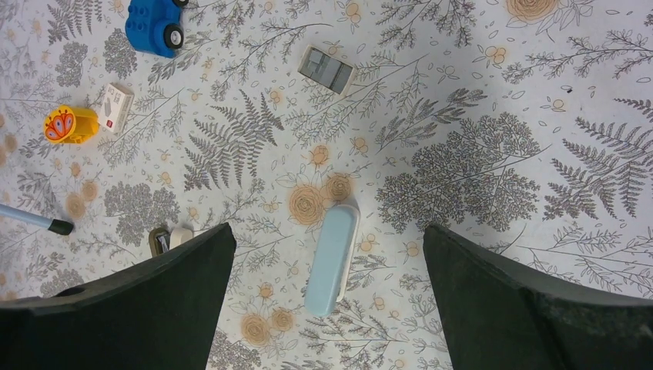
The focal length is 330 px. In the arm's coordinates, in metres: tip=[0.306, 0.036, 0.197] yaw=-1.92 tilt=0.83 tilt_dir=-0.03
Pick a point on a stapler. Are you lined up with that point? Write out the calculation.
Stapler: pixel (331, 258)
Going straight down, the gripper lands at: (394, 188)
Offset right in the image ≈ -0.051 m
Offset up in the image ≈ -0.062 m
Image right, in the arm's axes = (cos(yaw), sin(yaw)) = (cos(-1.92), sin(-1.92)) = (-0.342, -0.940)
Image up, in the arm's axes = (-sin(yaw), cos(yaw)) = (0.940, -0.342)
Move = offset right × image right + offset up × image up = -0.051 × (-0.342, -0.940) + (-0.062) × (0.940, -0.342) = (-0.041, 0.069) m
New position = tip + move = (0.306, 0.036) + (-0.041, 0.069) = (0.265, 0.105) m
Length of the move = √((-0.041)² + 0.069²) = 0.080 m
Lined up (within 0.02 m)? 0.080 ≥ 0.02, so no
